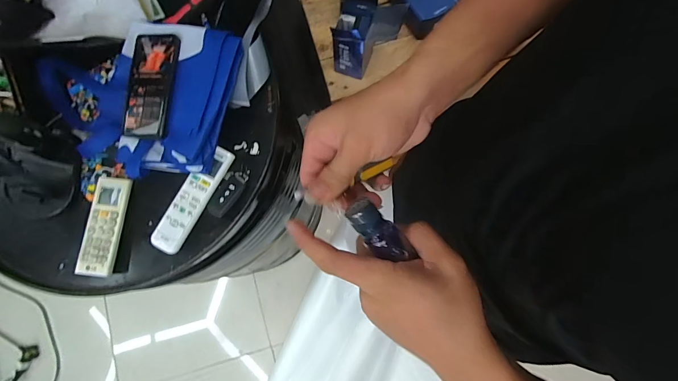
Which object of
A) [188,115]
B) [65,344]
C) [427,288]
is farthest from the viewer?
[65,344]

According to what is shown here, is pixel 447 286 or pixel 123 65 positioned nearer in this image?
pixel 447 286

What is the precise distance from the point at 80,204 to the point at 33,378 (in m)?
1.260

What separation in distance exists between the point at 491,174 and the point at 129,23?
606 mm

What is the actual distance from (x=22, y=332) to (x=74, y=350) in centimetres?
19.7

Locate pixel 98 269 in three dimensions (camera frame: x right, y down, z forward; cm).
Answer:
(-35.7, 11.7, 51.2)

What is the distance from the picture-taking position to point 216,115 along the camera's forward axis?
524 mm

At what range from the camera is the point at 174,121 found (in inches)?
21.01

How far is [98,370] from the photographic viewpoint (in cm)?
141.4

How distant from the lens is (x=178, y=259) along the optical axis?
0.538 metres

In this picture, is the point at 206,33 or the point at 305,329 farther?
the point at 305,329

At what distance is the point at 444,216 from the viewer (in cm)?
34.2

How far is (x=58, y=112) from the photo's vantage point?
22.60 inches

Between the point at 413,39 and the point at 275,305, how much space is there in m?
1.065

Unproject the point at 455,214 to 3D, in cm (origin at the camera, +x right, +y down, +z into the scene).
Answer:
(10.9, 2.2, 32.1)

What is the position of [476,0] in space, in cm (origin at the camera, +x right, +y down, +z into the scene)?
(11.2, -15.5, 28.2)

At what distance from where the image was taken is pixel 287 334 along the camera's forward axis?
1340 mm

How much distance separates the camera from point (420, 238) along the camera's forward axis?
27.0 centimetres

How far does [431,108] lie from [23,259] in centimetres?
65.9

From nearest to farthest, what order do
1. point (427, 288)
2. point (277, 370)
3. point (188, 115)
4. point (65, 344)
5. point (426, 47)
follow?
point (427, 288), point (426, 47), point (188, 115), point (277, 370), point (65, 344)

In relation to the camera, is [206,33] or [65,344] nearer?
[206,33]

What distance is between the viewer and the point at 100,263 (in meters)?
0.516

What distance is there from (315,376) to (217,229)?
1.005 m
